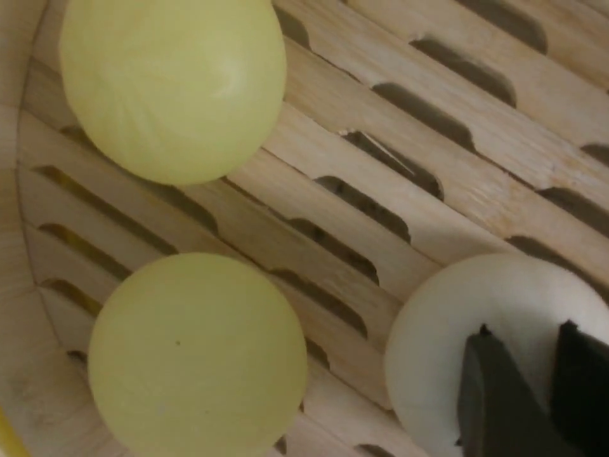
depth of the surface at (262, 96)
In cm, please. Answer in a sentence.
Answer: Seen from the camera, the surface at (262, 96) lies at a depth of 13 centimeters.
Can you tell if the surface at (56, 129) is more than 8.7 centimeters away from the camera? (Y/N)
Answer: Y.
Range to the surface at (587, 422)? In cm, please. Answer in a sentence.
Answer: Along the camera's viewing axis, the surface at (587, 422) is 10 centimeters out.
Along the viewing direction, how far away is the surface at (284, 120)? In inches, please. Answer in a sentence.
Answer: In this image, the depth of the surface at (284, 120) is roughly 6 inches.
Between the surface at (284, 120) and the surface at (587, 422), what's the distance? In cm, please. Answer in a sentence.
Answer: The distance separating the surface at (284, 120) and the surface at (587, 422) is roughly 10 centimeters.
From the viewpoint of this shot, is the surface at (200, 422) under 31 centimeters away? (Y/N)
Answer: Y.
